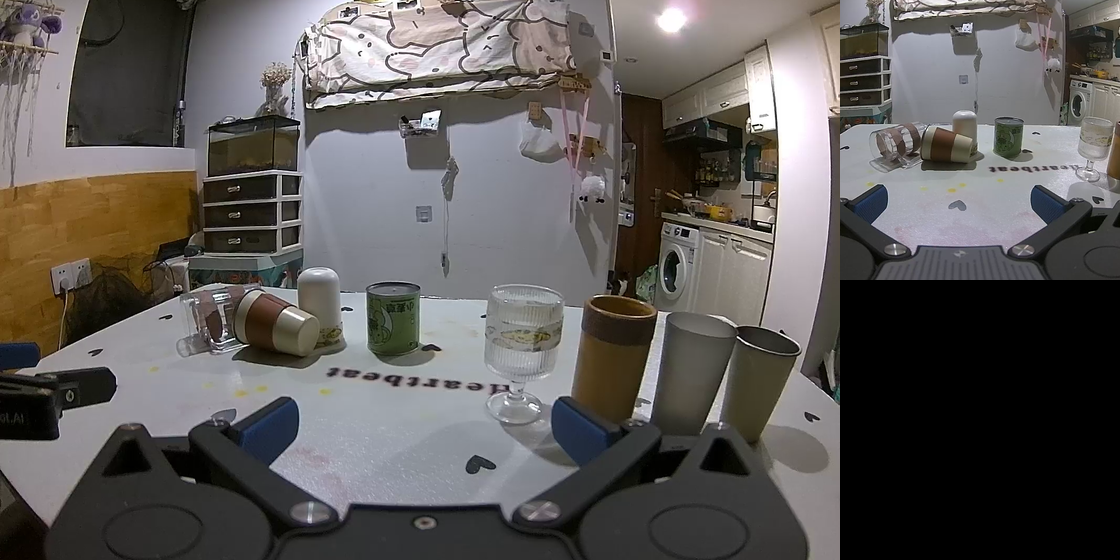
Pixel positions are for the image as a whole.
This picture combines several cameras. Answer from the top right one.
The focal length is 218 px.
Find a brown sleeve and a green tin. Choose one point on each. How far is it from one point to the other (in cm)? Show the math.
Brown sleeve: at (946, 147), depth ~ 45.2 cm
Green tin: at (1008, 137), depth ~ 49.8 cm
Offset in the image plane ~ 14.2 cm
Depth offset = 49.8 - 45.2 = 4.6 cm
Distance = sqrt(offset in the image plane**2 + depth offset**2) = sqrt(14.2**2 + 4.6**2) = 14.9 cm
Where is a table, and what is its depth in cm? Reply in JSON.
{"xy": [989, 215], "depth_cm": 30.9}
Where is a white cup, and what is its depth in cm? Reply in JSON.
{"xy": [965, 125], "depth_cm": 50.6}
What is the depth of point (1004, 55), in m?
1.248
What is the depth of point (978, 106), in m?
1.354
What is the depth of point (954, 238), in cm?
26.2
